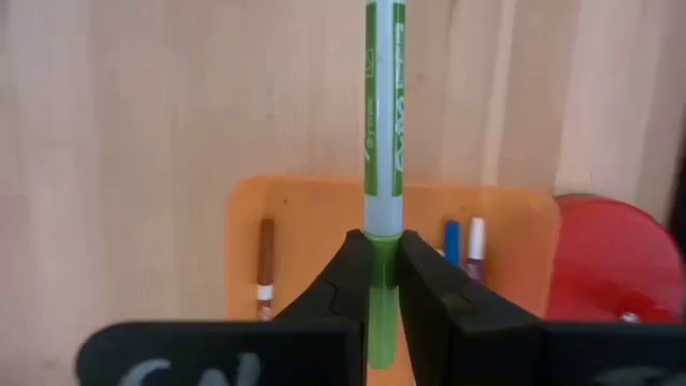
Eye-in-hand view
Give me the depth of the surface at x=149, y=17. (in centimetres) A rough figure will do.
Answer:
22
What's the depth to the green marker at x=383, y=119 (centimetres)? A rough figure will do.
Answer:
10
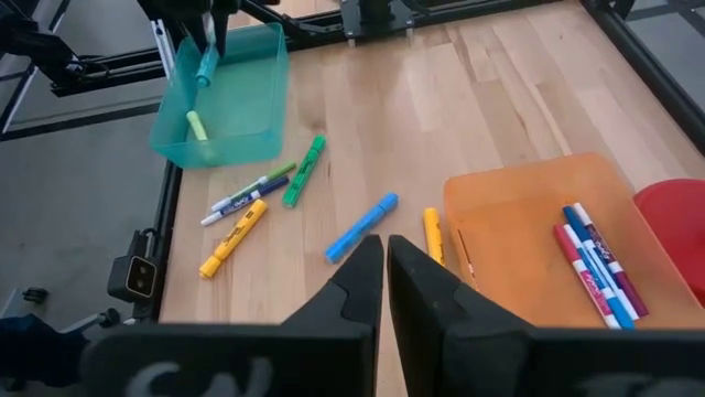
Give me the depth of the surface at x=486, y=141. (in centimetres) A rough figure will do.
Answer:
51
What's the depth to the orange tray at x=518, y=210 (centimetres)? A rough figure will do.
Answer:
45
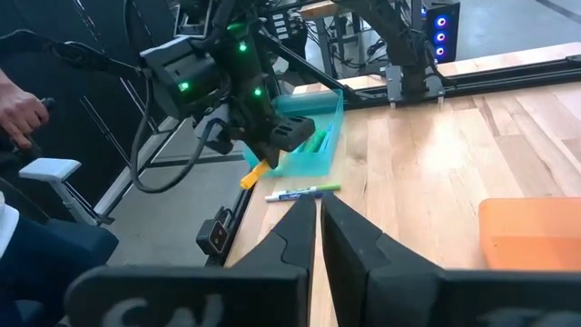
Give me the depth of the surface at x=350, y=29. (in centimetres) A rough figure will do.
Answer:
337
What's the depth to the surface at x=40, y=169 (centimetres)? A rough figure will do.
Answer:
109
